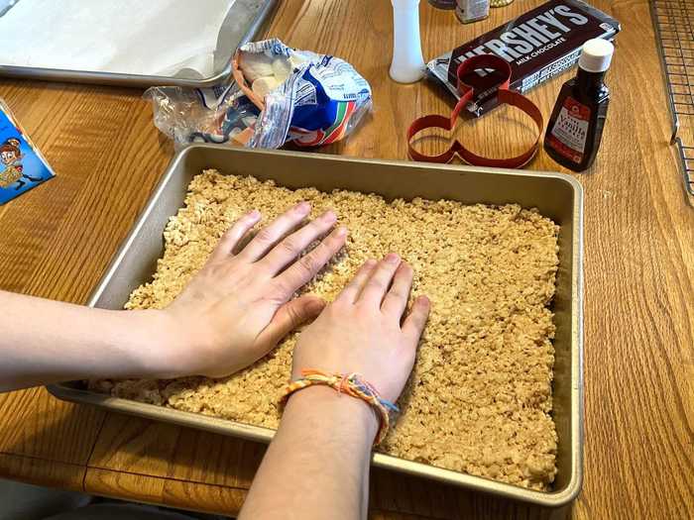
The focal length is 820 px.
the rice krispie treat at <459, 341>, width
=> 19.3cm
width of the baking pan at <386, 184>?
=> 24.4cm
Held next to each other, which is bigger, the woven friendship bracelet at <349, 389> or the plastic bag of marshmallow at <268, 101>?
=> the plastic bag of marshmallow
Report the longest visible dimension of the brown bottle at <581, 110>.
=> 11.0cm
